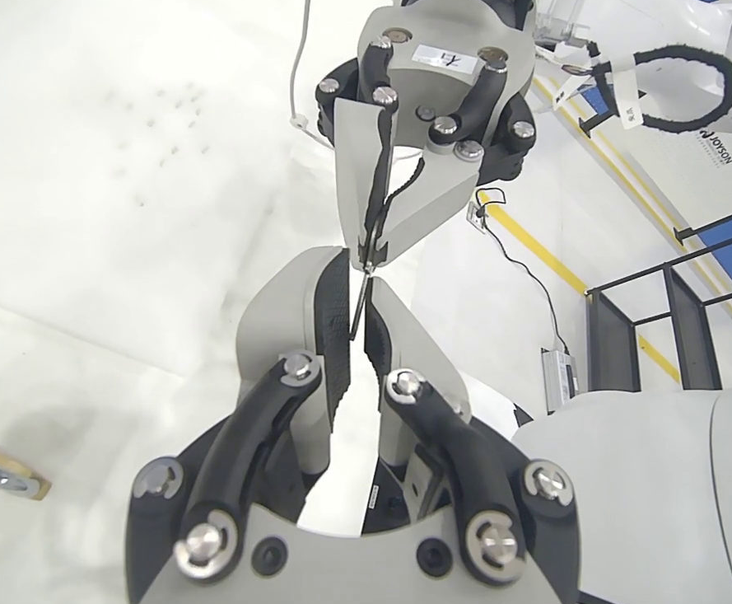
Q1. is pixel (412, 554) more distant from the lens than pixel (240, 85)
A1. No

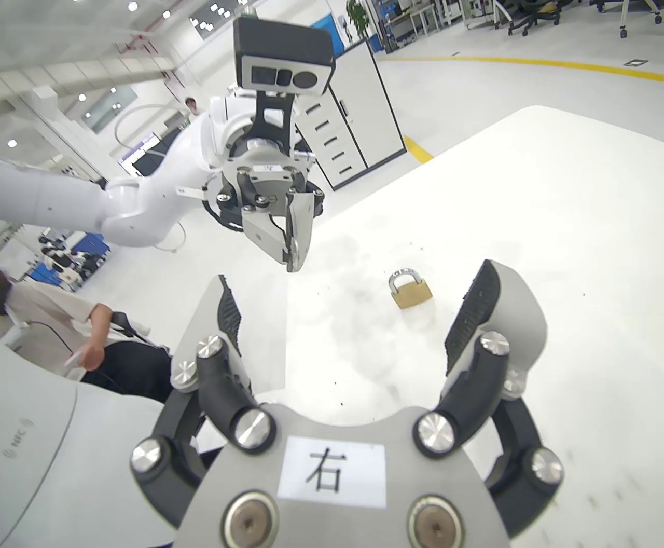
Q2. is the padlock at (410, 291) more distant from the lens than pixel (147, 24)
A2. No

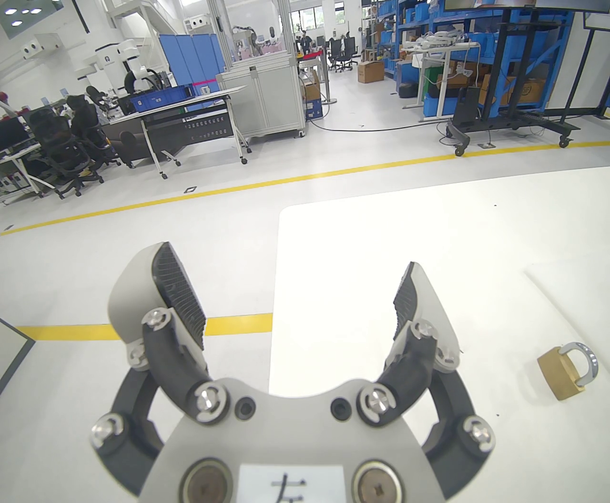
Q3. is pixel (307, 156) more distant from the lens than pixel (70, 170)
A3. No

